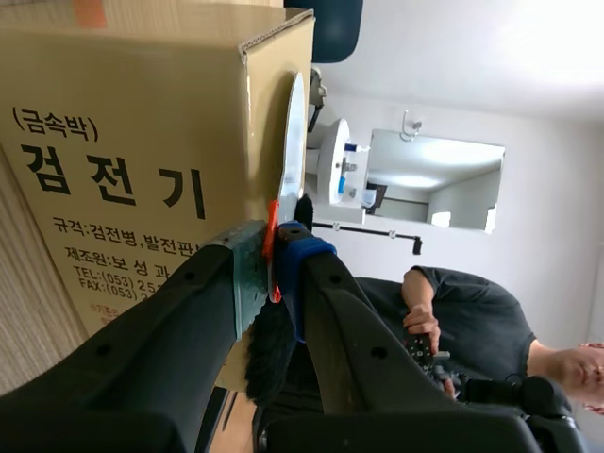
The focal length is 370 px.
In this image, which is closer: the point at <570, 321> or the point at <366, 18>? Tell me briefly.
the point at <366, 18>
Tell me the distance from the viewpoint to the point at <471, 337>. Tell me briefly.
It's roughly 101 centimetres from the lens.
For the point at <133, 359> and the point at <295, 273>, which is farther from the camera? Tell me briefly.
The point at <295, 273>.
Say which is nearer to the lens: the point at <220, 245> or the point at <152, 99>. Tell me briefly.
It looks like the point at <220, 245> is nearer.
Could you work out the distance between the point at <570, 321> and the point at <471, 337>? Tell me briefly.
Somewhere around 194 centimetres.
